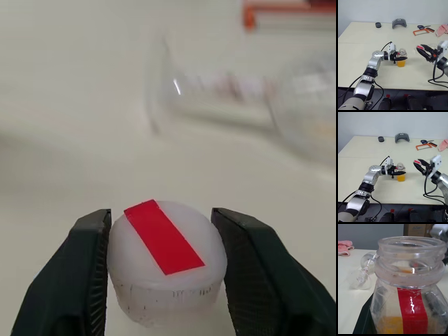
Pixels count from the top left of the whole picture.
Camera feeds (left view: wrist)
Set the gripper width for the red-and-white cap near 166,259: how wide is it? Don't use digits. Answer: Three centimetres
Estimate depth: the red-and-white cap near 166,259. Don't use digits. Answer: Eight centimetres
